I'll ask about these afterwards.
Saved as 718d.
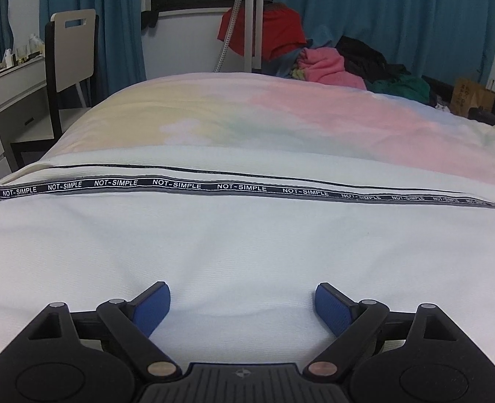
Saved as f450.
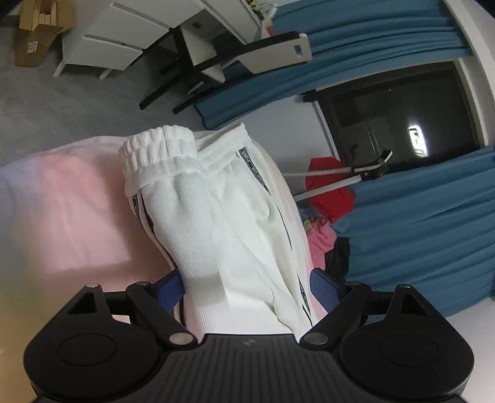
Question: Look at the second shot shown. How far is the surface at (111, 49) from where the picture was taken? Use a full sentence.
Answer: The z-distance from the camera to the surface at (111, 49) is 0.6 metres.

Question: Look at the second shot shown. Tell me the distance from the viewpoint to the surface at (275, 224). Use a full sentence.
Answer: The distance from the camera to the surface at (275, 224) is 0.5 metres.

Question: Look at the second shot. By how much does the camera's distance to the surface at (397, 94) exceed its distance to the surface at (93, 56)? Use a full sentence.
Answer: The offset in depth of the surface at (397, 94) relative to the surface at (93, 56) is 0.8 metres.

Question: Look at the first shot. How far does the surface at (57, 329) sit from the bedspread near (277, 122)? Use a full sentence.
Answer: Measured point to point, the bedspread near (277, 122) and the surface at (57, 329) are 0.4 metres apart.

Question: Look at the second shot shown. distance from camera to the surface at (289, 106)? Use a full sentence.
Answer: From the lens, the surface at (289, 106) is about 1.6 metres away.

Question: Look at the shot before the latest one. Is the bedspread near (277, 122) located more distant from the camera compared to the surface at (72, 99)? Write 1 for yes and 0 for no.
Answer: 0

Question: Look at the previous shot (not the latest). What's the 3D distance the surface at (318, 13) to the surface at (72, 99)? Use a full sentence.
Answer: A string stretched from the surface at (318, 13) to the surface at (72, 99) would measure 1.6 metres.

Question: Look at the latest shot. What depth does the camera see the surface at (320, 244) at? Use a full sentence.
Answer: From where the picture was taken, the surface at (320, 244) is about 1.5 metres away.

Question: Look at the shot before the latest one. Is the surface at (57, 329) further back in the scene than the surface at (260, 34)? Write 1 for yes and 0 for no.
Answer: 0

